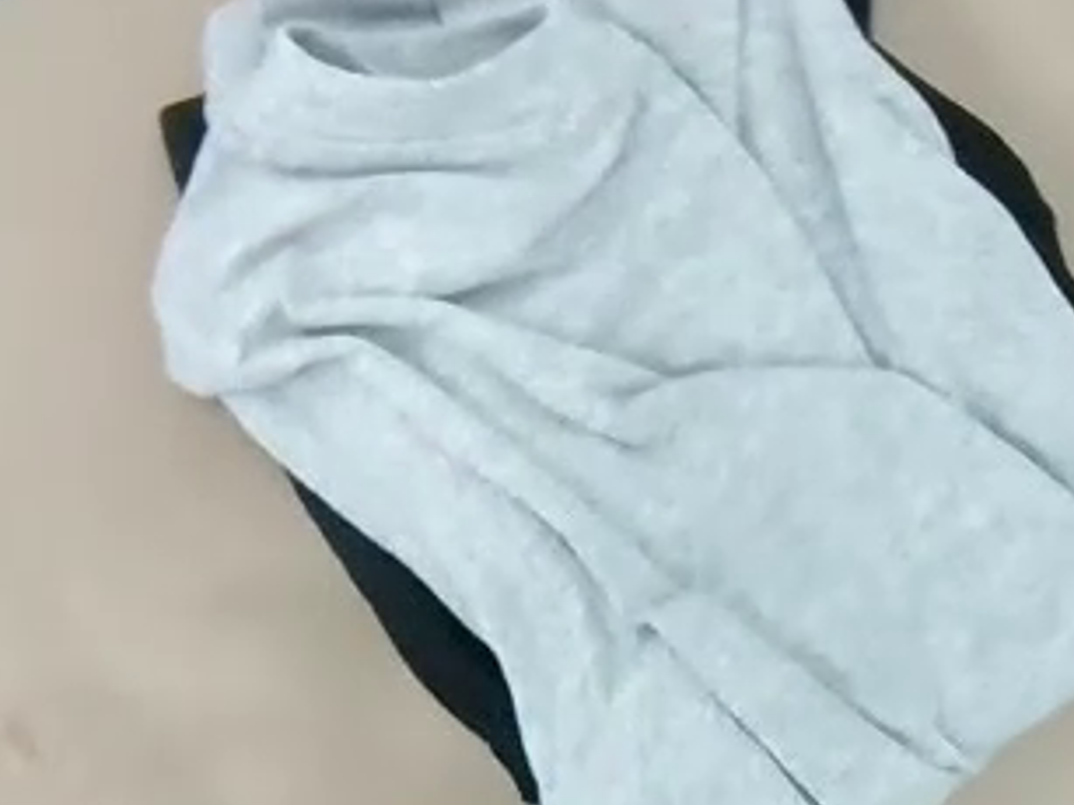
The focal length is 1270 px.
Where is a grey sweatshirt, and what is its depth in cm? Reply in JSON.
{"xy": [680, 428], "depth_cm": 30.5}
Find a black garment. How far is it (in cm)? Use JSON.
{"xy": [404, 617], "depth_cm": 31.8}
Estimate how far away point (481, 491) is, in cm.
29.7
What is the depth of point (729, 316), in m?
0.309
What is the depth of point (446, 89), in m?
0.272
